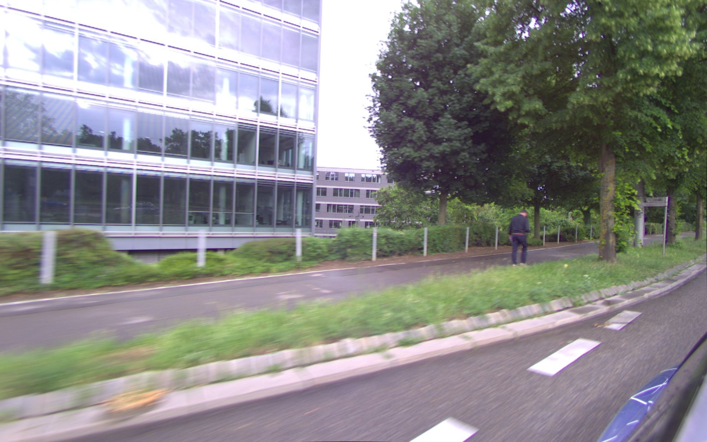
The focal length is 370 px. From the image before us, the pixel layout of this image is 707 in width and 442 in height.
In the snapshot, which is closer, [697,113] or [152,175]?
[697,113]

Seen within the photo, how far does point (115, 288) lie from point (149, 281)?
58cm

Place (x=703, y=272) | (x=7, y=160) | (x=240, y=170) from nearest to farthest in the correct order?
(x=703, y=272) → (x=7, y=160) → (x=240, y=170)

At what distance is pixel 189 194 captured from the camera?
2799cm

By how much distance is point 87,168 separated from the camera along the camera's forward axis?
66.2 ft

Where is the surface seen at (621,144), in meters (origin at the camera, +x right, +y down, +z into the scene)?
(8.23, -2.08, 11.02)

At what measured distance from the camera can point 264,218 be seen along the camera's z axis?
3223 cm

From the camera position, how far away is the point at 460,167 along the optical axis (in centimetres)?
1386

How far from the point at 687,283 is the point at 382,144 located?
10.4 metres

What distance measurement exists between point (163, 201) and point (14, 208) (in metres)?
6.94

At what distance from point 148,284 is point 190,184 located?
22.9 metres

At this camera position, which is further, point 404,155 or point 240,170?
point 240,170

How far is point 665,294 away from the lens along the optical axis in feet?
25.4

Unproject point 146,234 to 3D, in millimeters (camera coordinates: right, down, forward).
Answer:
(-11988, 999, 21636)

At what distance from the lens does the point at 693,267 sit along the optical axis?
11796 millimetres

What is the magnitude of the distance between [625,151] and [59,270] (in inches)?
569

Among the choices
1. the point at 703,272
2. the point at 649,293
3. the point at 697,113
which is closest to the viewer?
the point at 649,293

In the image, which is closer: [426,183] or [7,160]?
[426,183]

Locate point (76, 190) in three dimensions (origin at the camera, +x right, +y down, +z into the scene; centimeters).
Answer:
(-1479, -138, 1988)

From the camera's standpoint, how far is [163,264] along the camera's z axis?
8.00 metres

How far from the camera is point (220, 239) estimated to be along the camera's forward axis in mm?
23783

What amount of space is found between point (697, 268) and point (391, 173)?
10.8 meters

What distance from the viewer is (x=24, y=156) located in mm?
18740
